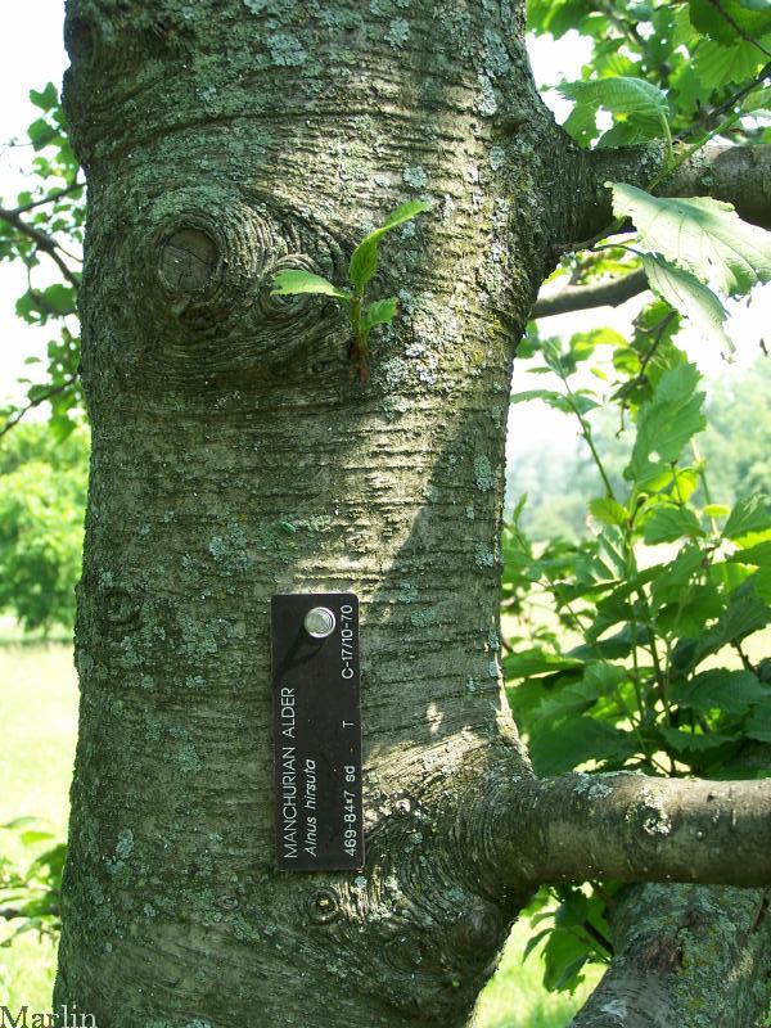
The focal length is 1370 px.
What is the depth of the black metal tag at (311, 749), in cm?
57.0
